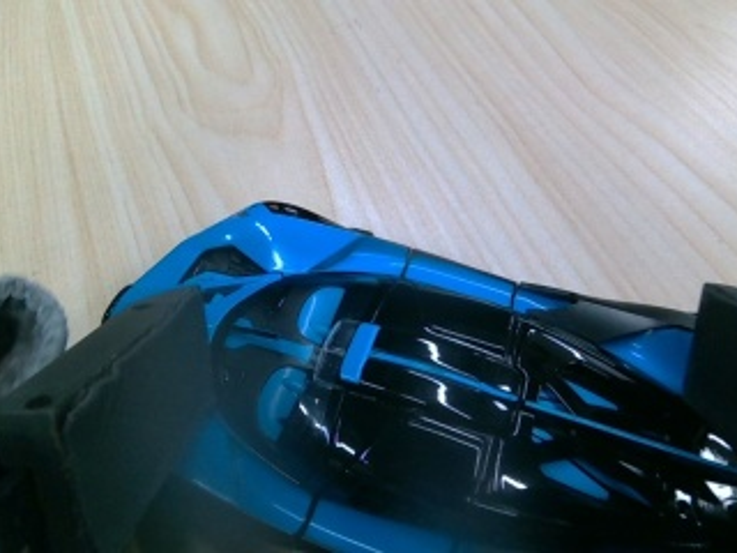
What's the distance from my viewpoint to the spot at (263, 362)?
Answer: around 10cm
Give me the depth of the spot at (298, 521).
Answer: around 9cm
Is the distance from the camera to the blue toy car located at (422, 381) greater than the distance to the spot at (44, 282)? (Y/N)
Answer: N
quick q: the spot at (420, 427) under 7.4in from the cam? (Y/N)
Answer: Y
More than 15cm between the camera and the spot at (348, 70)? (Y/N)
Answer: Y
